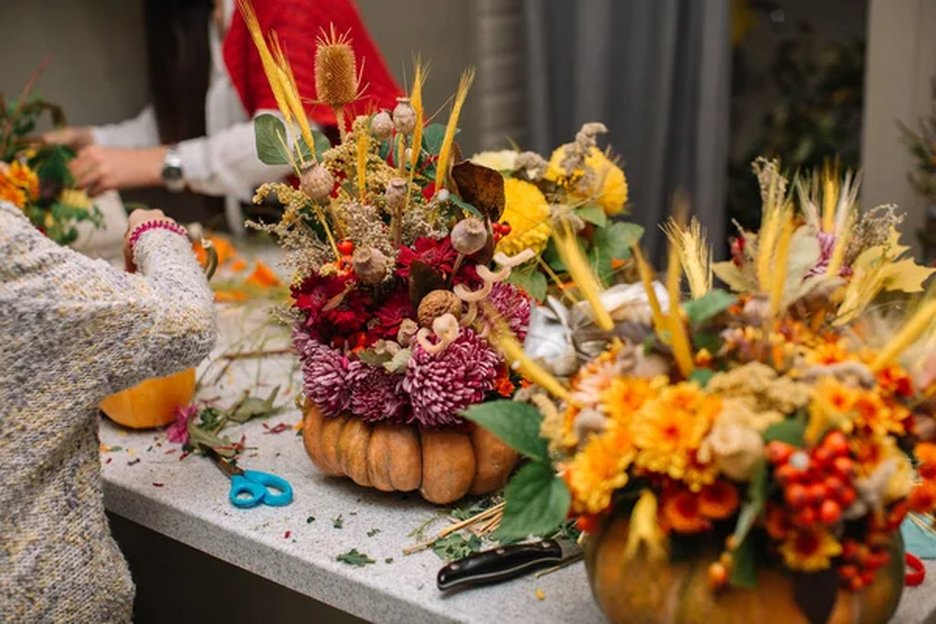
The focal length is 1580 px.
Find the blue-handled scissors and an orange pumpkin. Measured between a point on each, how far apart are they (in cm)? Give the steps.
Blue-handled scissors: at (251, 484), depth ≈ 164.9 cm
Orange pumpkin: at (407, 456), depth ≈ 157.3 cm
Difference in the image plane ≈ 16.9 cm
Depth difference = 164.9 - 157.3 = 7.6 cm
Straight-line distance = √(difference in the image plane² + depth difference²) = √(16.9² + 7.6²) = 18.5 cm
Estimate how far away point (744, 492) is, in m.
1.277
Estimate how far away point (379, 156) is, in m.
1.644
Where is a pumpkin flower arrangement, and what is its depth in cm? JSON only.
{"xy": [560, 206], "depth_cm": 176.0}
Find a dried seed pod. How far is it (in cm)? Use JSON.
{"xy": [336, 70], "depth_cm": 155.4}
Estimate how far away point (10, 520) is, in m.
1.534
